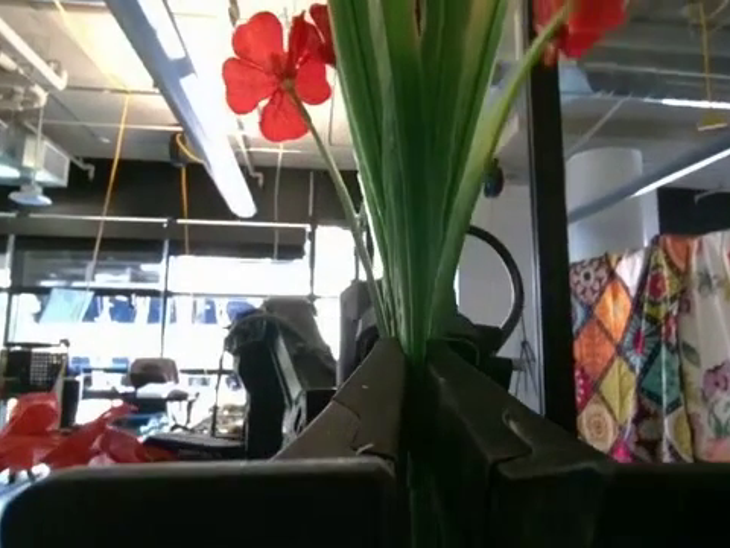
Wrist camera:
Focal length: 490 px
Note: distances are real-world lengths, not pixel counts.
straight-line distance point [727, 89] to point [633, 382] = 2.1 metres.
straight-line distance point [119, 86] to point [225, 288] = 1.8 metres.
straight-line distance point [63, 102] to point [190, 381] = 2.2 metres.
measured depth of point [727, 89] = 3.3 metres.
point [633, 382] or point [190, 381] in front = Point [633, 382].
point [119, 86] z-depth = 3.4 metres.
